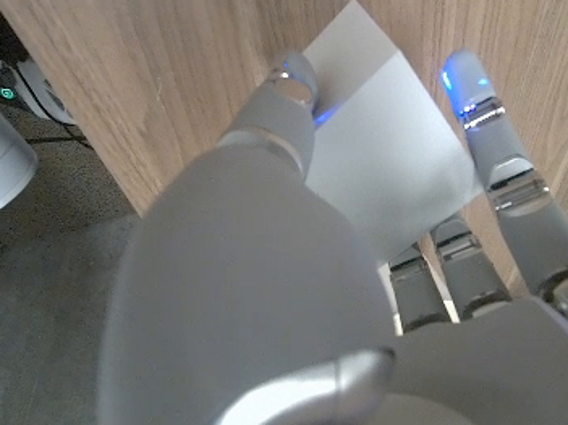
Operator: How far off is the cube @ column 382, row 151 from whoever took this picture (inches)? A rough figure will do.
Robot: 5 in
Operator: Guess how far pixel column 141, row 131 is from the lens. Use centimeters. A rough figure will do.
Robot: 25 cm
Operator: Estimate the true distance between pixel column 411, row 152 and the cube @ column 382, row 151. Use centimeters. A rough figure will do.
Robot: 1 cm
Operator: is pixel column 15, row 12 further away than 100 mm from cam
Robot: yes
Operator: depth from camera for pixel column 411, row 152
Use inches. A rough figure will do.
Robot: 5 in
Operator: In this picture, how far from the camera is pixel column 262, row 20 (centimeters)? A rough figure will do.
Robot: 21 cm
